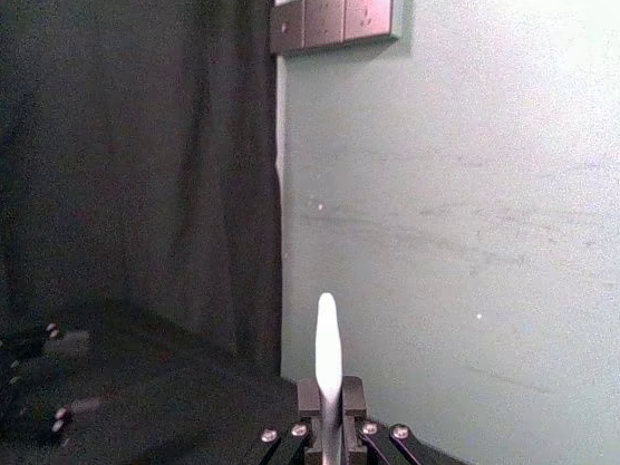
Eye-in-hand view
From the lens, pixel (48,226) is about 74 centimetres away.
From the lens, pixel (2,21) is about 63 centimetres away.
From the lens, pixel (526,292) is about 66 centimetres away.
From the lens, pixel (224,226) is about 91 centimetres away.
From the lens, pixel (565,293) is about 63 centimetres away.
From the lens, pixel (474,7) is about 65 centimetres away.
